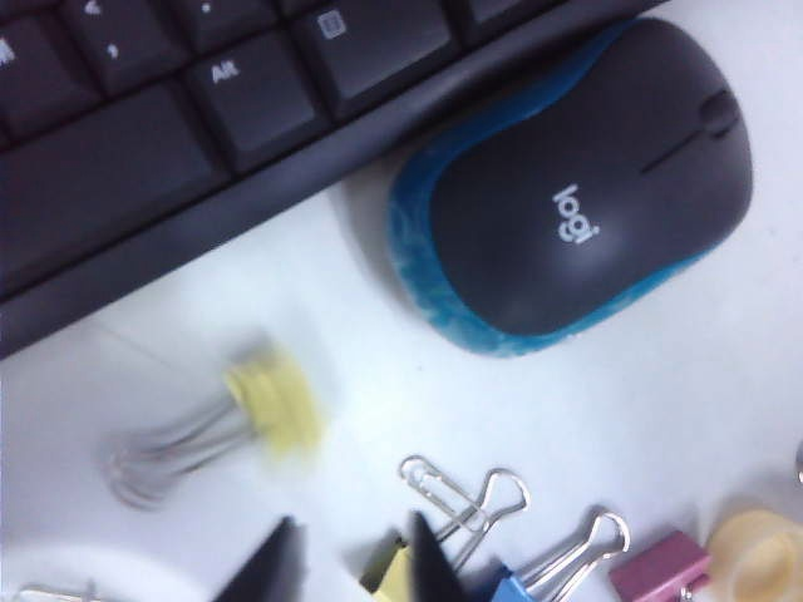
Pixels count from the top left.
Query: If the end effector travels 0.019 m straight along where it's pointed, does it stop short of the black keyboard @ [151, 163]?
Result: yes
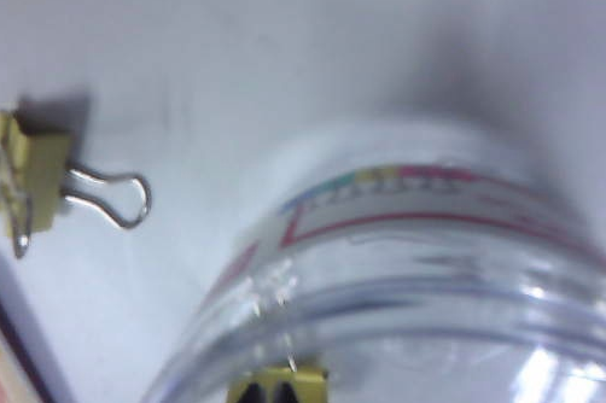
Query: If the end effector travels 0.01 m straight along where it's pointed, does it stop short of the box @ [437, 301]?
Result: yes
